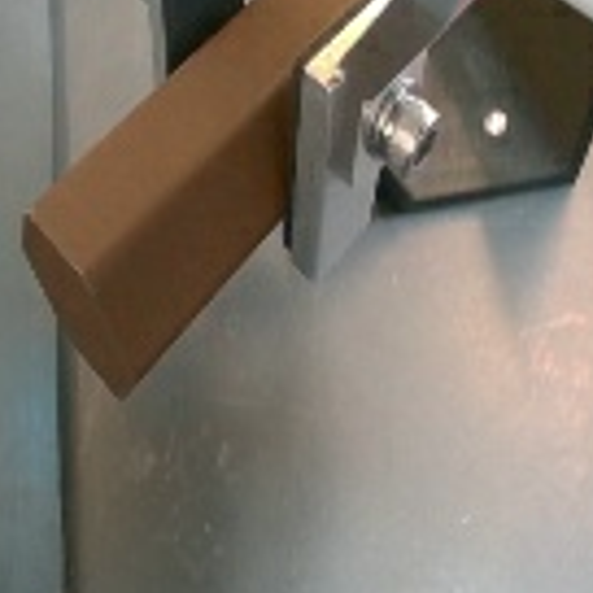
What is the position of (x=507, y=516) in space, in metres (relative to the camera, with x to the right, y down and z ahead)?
(0.069, 0.055, 0.232)

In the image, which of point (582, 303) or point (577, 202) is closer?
point (582, 303)

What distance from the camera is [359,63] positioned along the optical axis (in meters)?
0.107

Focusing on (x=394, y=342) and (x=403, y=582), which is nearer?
(x=403, y=582)

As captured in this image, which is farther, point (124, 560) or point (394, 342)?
point (394, 342)

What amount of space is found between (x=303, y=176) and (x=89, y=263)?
0.130 ft

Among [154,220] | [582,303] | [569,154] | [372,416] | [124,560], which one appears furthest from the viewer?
[569,154]

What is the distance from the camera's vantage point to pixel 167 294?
0.386 feet

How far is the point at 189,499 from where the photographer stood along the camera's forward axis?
22.6 centimetres

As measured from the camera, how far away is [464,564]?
0.731 feet

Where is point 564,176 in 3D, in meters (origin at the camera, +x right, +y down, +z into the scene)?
(0.115, -0.039, 0.306)

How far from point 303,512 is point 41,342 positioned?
10.1cm

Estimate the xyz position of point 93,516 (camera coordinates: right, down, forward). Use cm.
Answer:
(-6.7, 5.5, 22.0)

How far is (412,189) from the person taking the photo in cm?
29.3

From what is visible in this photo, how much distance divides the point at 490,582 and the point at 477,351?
6.8cm

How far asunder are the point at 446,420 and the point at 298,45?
0.149 metres

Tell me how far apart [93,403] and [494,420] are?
0.471ft

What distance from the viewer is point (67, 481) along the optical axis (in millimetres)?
225

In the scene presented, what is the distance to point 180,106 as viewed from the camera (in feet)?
0.387

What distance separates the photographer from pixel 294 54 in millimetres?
125

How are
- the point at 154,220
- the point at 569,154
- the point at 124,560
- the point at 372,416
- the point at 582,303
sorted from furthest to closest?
the point at 569,154 → the point at 582,303 → the point at 372,416 → the point at 124,560 → the point at 154,220

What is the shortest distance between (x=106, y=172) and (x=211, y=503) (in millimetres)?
133

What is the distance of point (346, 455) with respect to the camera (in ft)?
0.782
